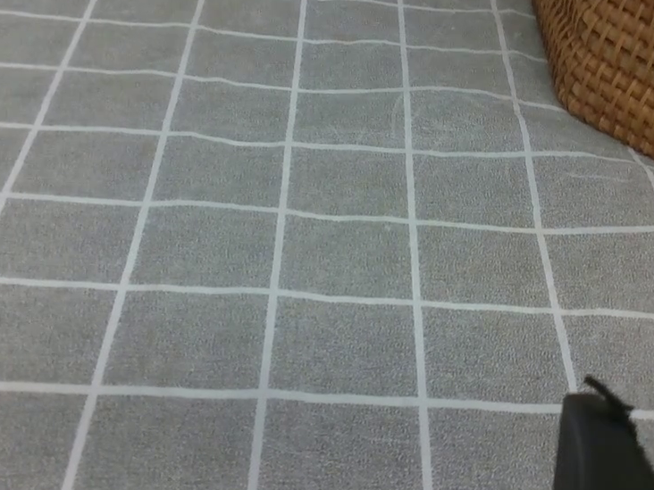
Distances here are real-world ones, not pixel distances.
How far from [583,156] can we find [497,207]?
2.20 inches

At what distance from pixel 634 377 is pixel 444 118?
0.145 metres

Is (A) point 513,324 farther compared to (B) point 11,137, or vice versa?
(B) point 11,137

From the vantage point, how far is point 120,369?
0.246m

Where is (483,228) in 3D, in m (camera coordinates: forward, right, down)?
(0.301, 0.059, -0.006)

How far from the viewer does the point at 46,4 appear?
39.5cm

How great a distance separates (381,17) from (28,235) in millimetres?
212

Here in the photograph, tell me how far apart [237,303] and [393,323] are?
0.052 meters

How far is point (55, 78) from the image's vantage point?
0.352 m

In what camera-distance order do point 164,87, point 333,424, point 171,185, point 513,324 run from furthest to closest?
point 164,87, point 171,185, point 513,324, point 333,424

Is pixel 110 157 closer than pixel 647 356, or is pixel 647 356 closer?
pixel 647 356

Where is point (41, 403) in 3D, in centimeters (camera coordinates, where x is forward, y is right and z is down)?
(23.6, -8.1, 4.5)

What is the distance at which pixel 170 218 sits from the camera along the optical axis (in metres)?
0.295

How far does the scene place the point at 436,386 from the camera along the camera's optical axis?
0.248 metres

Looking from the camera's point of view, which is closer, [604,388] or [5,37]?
[604,388]

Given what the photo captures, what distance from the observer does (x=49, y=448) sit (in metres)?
0.226

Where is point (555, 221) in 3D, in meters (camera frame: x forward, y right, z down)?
(0.306, 0.088, -0.009)

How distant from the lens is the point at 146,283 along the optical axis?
27.1 cm

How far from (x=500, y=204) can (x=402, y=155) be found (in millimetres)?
46

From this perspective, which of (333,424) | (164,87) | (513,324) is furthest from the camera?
(164,87)

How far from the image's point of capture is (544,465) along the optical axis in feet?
0.753

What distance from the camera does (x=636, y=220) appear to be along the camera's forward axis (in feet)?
1.017

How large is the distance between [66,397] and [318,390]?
0.072m
